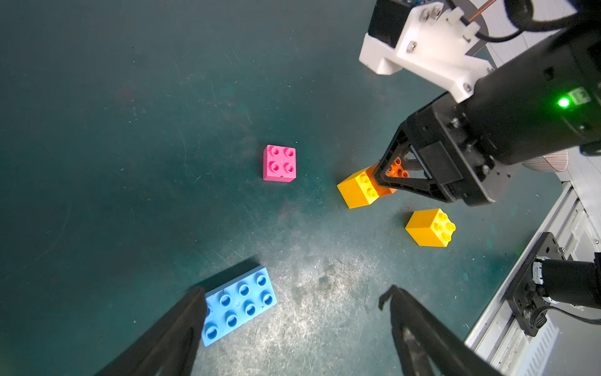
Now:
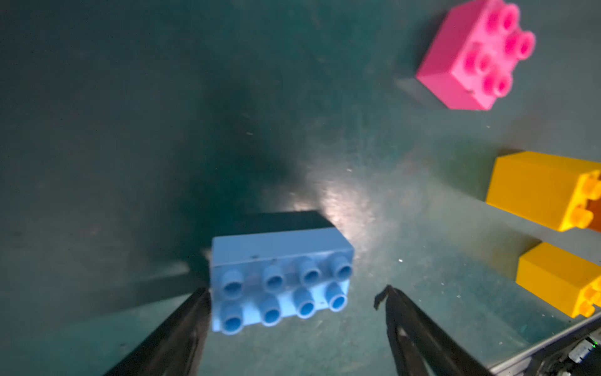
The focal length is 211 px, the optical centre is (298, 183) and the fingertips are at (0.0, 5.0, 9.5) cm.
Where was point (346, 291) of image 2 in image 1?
[272, 291]
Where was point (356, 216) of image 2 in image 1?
[270, 253]
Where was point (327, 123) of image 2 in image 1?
[230, 218]
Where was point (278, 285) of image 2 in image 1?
[229, 302]
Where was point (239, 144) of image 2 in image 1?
[193, 247]
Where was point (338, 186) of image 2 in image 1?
[251, 243]
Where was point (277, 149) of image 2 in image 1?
[211, 240]
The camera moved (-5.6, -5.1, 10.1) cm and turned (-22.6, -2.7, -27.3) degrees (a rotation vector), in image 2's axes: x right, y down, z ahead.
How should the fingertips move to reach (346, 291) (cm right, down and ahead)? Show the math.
Same point in image 1: (272, 291)
Lens distortion: small
Without the rotation = (272, 291) rotated by (22.6, 2.7, 27.3) degrees = (260, 183)
Disparity in y = 183 - 291 = -108 px
Pixels from centre = 183 - 183 = 0 px
Depth = (focal length × move down - pixels from centre × move ahead) / disparity = (211 × (-5.1) - 0 × 10.1) / (-108) = (-1076.1 - 0) / (-108) = -1076.1 / (-108) = 10.0 cm
Right of the camera ≈ 2.3 cm
Down from the camera ≈ 4.8 cm
From the fingertips = (right, down, depth) - fingertips = (2.3, 4.8, 10.0) - (0.0, 5.0, 9.5) = (2.3, -0.2, 0.5) cm
Between the fingers? maybe
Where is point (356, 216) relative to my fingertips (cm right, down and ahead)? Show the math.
Same point in image 1: (270, 253)
Lens distortion: small
Without the rotation = (270, 253) rotated by (22.6, 2.7, 27.3) degrees = (272, 153)
Disparity in x = 272 - 356 = -84 px
Pixels from centre = 272 - 298 = -26 px
Depth = (focal length × move right - pixels from centre × move ahead) / disparity = (211 × (-5.6) - (-26) × 10.1) / (-84) = (-1181.6 - (-262.6)) / (-84) = -919 / (-84) = 10.9 cm
Right of the camera = (x - centre x) × depth / focal length = (356 - 298) × 10.9 / 211 = 3.0 cm
Down from the camera = (y - centre y) × depth / focal length = (216 - 183) × 10.9 / 211 = 1.7 cm
From the fingertips = (right, down, depth) - fingertips = (3.0, 1.7, 10.9) - (0.0, 5.0, 9.5) = (3.0, -3.3, 1.4) cm
Between the fingers? no
